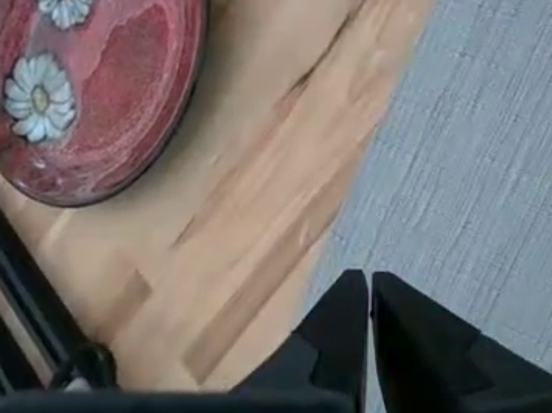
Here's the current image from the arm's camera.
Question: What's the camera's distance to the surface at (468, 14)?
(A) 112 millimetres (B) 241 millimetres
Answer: B

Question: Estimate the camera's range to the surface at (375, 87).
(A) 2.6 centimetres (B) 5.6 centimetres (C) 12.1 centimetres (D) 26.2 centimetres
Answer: D

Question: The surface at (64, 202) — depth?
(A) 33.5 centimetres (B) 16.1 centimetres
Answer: A

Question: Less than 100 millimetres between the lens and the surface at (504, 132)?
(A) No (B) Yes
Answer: A

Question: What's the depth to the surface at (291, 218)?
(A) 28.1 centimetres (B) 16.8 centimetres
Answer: A

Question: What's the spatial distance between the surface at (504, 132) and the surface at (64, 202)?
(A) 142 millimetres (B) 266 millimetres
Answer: B

